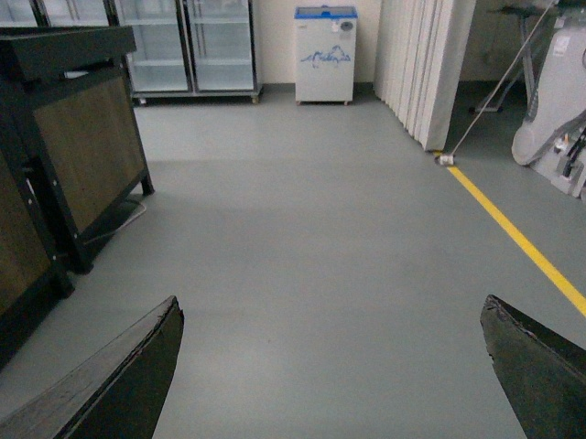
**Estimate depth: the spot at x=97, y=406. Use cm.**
6.8 cm

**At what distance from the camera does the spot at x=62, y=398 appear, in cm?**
6.2 cm

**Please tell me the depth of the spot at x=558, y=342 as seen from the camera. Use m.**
0.078 m

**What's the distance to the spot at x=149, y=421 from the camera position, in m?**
0.082 m

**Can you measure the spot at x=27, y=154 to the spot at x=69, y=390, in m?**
1.280 m

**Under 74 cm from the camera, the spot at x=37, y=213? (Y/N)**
N

